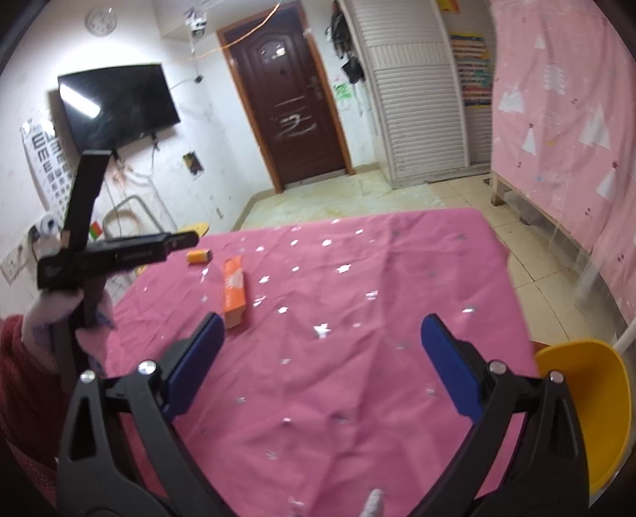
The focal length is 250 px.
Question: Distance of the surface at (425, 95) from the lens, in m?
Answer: Maybe 1.51 m.

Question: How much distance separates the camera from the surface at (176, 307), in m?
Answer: Depth: 0.28 m.

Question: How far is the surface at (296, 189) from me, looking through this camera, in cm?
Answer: Estimated at 266 cm.

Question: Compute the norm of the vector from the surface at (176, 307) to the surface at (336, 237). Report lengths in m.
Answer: Around 0.23 m.

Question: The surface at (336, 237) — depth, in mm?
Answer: Its depth is about 305 mm.

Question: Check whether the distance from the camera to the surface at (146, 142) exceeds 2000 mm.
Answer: nope

